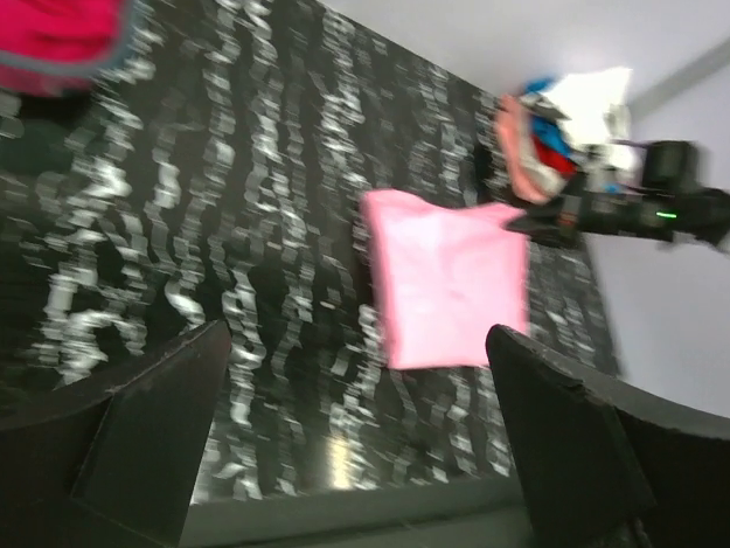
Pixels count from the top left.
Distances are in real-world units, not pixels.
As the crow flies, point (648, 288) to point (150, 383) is 98.1 cm.
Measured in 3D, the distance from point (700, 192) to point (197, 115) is 57.0 cm.
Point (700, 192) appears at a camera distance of 50.4 cm.
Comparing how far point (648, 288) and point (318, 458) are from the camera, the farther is point (648, 288).
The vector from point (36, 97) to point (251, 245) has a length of 24.0 cm.
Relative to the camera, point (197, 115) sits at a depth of 51.4 cm.
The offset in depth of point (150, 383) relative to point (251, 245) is -39.9 cm.
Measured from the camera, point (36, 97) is 42.2 cm away.
